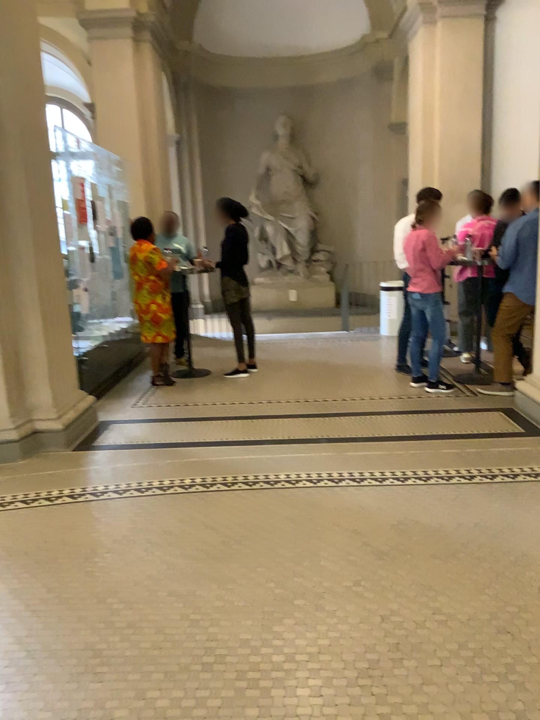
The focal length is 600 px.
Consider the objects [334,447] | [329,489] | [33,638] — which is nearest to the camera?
[33,638]

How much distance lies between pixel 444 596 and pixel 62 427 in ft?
9.51

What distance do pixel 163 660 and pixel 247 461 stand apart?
1825 mm

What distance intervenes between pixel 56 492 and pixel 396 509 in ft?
6.27

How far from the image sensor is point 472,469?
3488 millimetres

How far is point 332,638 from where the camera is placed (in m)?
2.11

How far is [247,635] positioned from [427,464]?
183cm

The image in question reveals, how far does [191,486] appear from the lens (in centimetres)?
346

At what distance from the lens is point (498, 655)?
1.99 m

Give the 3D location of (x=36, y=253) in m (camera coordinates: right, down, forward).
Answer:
(-1.59, -0.71, 4.06)

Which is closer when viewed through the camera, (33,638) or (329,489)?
(33,638)

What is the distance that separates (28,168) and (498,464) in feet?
11.5

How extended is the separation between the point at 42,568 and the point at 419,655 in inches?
64.4

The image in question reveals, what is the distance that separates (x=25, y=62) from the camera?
12.5 ft

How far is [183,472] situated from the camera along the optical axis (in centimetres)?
366

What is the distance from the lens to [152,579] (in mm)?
2510

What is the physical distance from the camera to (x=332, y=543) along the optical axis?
9.04 ft

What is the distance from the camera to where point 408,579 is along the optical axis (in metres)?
2.44

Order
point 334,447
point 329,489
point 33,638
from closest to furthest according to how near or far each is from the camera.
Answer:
point 33,638
point 329,489
point 334,447

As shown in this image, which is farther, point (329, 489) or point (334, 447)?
point (334, 447)

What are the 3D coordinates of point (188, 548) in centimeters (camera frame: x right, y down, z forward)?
(-38, 88, 275)

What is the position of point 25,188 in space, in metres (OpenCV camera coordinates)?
(-1.61, -1.11, 3.93)
